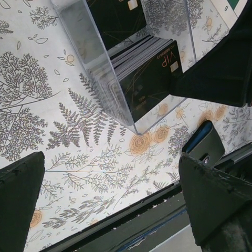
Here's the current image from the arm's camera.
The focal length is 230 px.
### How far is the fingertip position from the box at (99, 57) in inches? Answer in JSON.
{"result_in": 4.8}

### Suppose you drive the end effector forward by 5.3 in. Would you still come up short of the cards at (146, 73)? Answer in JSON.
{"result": false}

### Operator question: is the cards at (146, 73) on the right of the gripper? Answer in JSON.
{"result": true}

